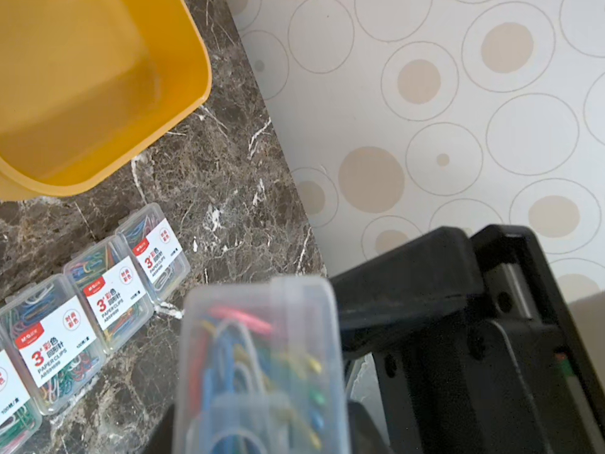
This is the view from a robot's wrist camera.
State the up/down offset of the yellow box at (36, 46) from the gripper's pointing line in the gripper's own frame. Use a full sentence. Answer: Relative to where the jaws point in the wrist view, the yellow box at (36, 46) is 26 millimeters up.
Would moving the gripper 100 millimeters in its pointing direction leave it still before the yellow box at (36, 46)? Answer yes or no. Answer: Yes
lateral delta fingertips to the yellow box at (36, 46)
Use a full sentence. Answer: Measured sideways from the fingers, the position of the yellow box at (36, 46) is 178 millimeters to the left.
